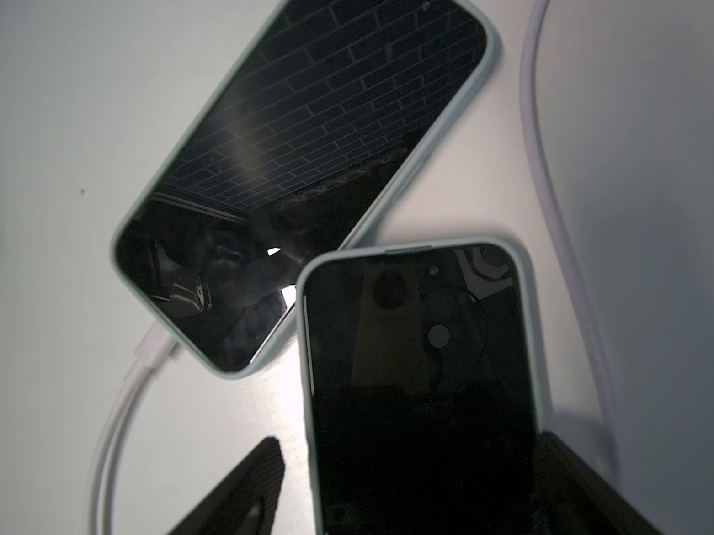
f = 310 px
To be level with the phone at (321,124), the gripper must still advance 2.3 in.
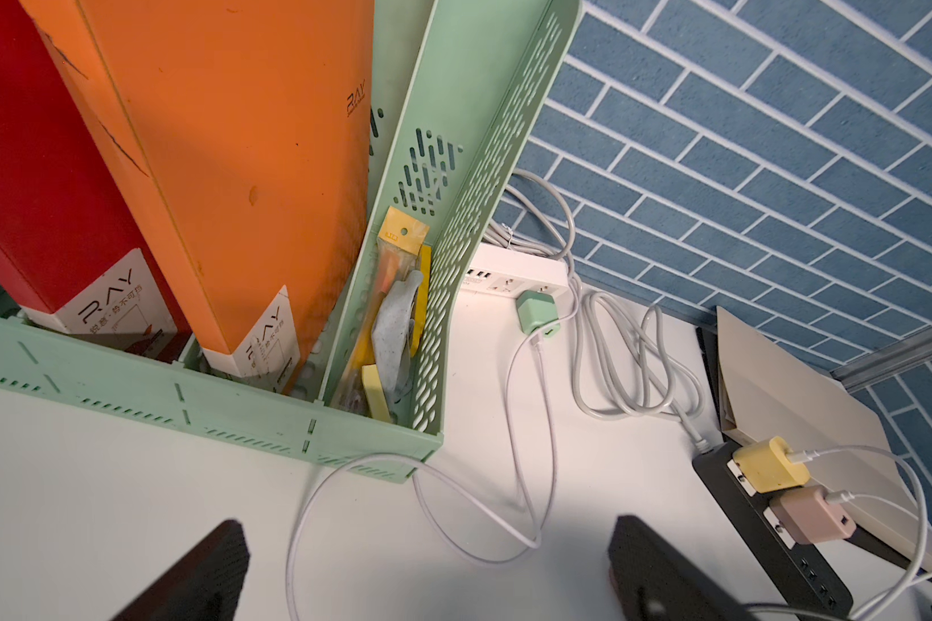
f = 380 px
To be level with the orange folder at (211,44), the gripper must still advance 4.6 in.
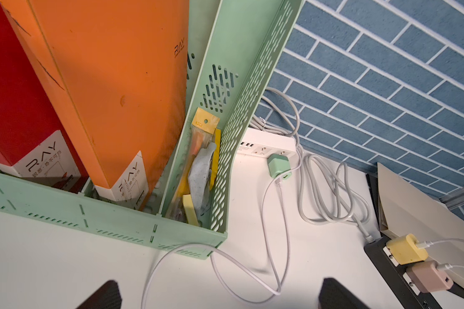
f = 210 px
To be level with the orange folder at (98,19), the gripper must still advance 4.6 in.
